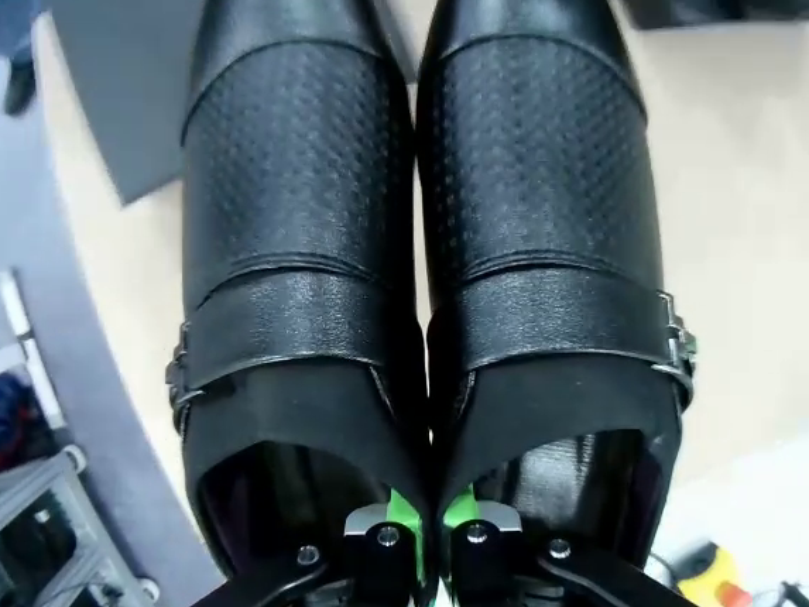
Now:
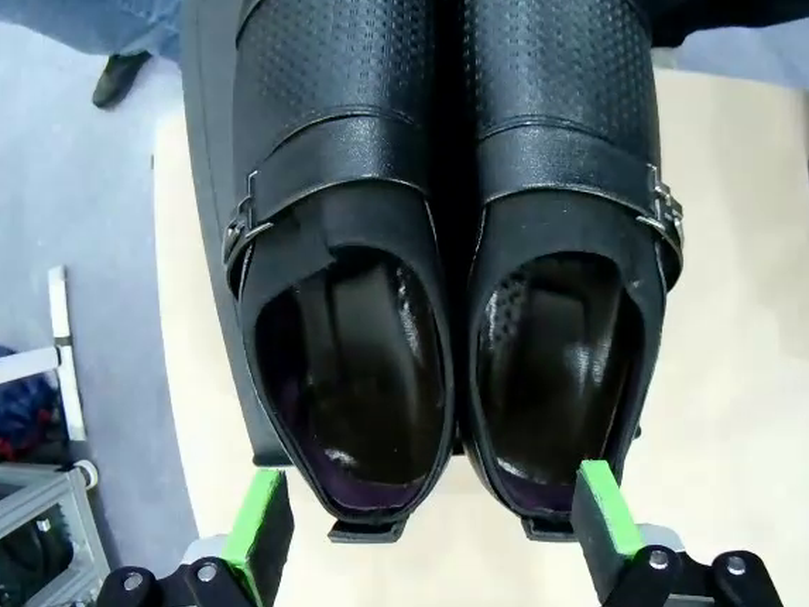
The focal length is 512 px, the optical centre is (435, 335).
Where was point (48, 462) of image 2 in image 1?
[36, 457]
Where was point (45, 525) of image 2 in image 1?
[44, 516]
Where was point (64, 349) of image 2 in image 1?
[27, 343]
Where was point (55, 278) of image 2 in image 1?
[5, 280]
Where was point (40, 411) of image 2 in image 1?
[18, 411]
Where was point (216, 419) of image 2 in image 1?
[101, 213]
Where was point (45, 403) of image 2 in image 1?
[22, 401]
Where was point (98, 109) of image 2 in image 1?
[10, 117]
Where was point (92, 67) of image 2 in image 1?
out of view
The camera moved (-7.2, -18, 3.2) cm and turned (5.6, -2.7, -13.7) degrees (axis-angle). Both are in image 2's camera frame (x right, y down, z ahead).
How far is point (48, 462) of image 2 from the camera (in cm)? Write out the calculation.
In image 1: (36, 457)
Lens distortion: too large to triangulate
Depth ~ 120.6 cm
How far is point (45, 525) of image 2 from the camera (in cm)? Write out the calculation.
In image 1: (44, 516)
Lens distortion: too large to triangulate
Depth ~ 103.3 cm
